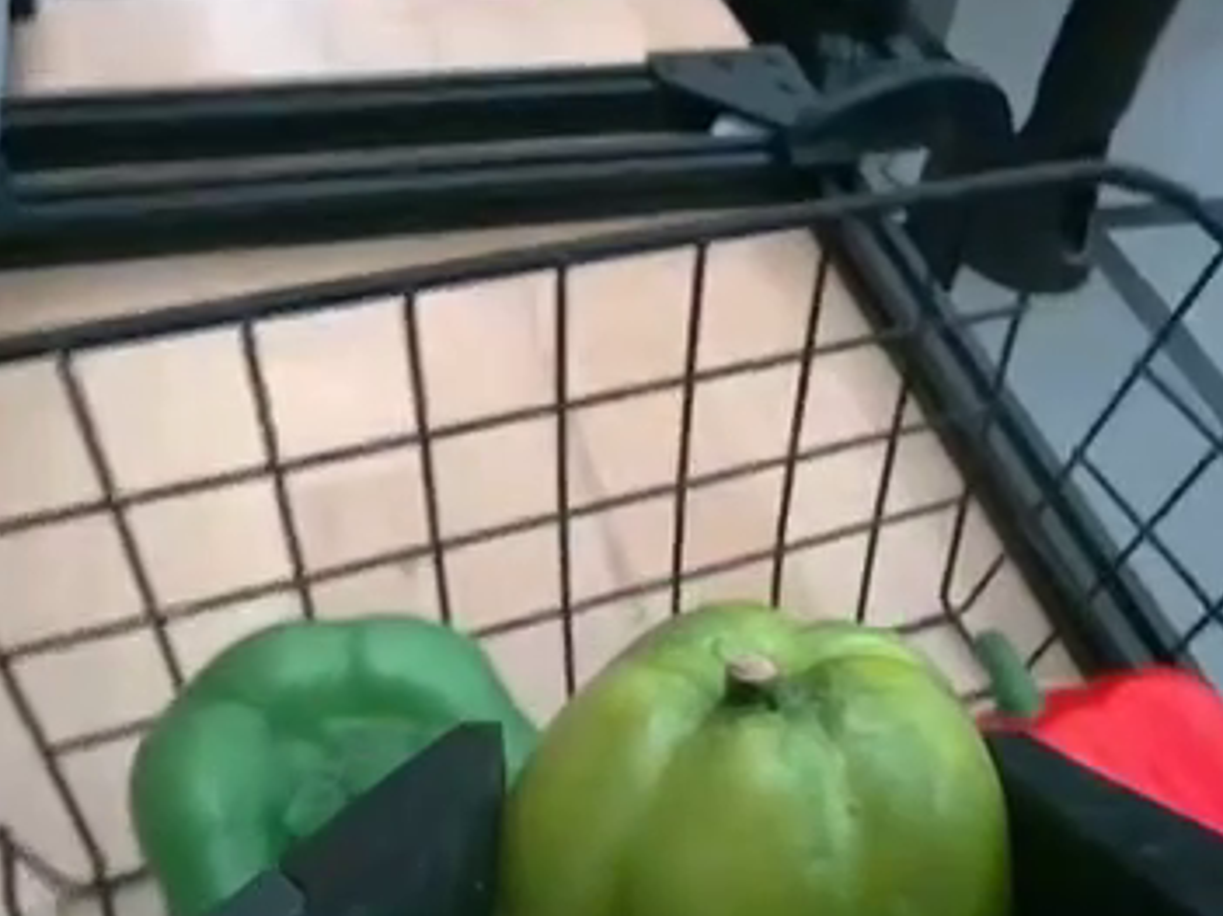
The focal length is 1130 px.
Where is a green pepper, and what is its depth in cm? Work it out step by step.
Location: (311, 708)
Opposite edges: (134, 816), (486, 657)
Span in pixels = √((486 - 134)² + (816 - 657)²) = 386 px
True span ≈ 6.3 cm
Depth = focal length × true span / span in pixels = 1130 × 6.3 / 386 = 18.4 cm
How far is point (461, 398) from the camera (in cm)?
35.3
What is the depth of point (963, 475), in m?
0.353
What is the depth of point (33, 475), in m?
0.313
